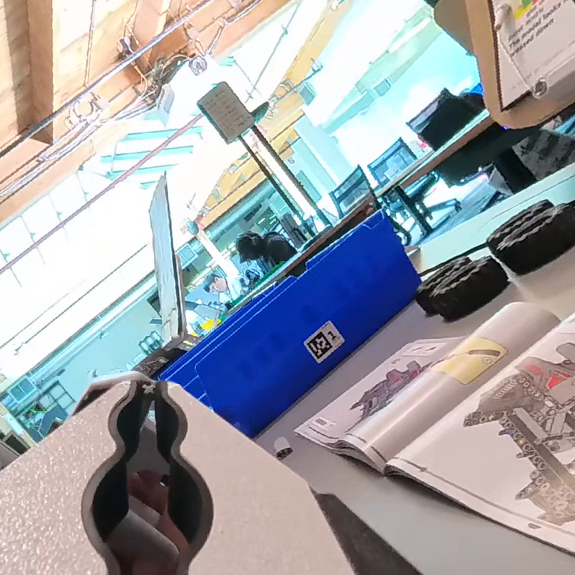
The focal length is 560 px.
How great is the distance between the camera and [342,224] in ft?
12.923

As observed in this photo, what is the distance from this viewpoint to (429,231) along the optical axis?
559.9cm

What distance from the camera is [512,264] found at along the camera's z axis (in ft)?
1.724

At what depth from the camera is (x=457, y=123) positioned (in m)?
4.889

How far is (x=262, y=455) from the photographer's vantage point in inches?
3.98

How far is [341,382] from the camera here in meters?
0.581

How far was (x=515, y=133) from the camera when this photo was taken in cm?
239.7
